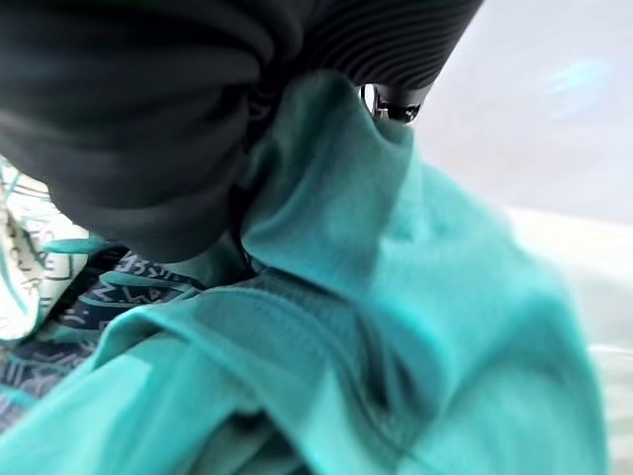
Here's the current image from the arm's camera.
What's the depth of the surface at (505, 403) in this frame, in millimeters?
The camera is 79 mm from the surface at (505, 403).

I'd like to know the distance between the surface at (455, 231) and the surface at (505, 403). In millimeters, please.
About 46 mm.

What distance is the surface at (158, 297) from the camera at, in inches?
Depth: 5 in.

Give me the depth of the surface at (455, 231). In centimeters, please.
Roughly 8 cm from the viewpoint.

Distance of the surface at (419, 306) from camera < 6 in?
Yes

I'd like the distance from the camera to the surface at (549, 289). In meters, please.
Estimated at 0.09 m.

